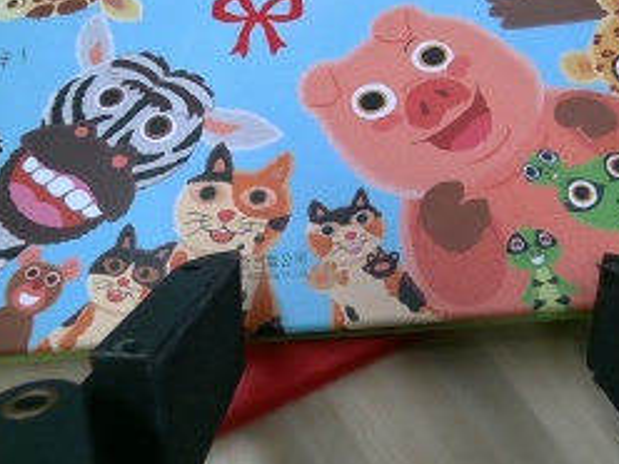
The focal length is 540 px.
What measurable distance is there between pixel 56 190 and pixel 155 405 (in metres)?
0.059

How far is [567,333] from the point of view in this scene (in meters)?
0.119

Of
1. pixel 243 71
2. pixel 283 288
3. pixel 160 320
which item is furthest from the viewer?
pixel 243 71

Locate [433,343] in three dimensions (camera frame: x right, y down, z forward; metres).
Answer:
(0.028, 0.025, 0.121)

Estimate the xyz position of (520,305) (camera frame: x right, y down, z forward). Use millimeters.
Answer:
(36, 12, 88)

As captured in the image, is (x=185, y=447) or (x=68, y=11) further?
(x=68, y=11)

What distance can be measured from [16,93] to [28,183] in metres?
0.025

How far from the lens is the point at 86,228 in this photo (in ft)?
0.338

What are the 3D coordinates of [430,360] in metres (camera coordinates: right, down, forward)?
(0.027, 0.029, 0.119)

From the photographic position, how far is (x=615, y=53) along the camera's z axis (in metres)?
0.108

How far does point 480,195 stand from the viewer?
0.316 feet

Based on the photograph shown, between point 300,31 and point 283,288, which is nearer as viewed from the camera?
point 283,288

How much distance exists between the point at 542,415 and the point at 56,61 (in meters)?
0.130

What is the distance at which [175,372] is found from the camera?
67 mm

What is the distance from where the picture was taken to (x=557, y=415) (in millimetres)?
110

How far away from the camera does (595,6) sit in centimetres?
11.7

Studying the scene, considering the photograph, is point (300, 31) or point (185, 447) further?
point (300, 31)

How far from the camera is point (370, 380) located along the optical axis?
0.387ft

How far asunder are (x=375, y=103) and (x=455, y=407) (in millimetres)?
66

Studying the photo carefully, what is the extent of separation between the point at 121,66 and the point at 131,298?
0.176ft

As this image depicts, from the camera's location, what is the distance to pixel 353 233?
96mm

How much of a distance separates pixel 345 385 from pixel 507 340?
0.038 meters

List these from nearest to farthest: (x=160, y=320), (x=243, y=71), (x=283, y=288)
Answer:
(x=160, y=320) < (x=283, y=288) < (x=243, y=71)
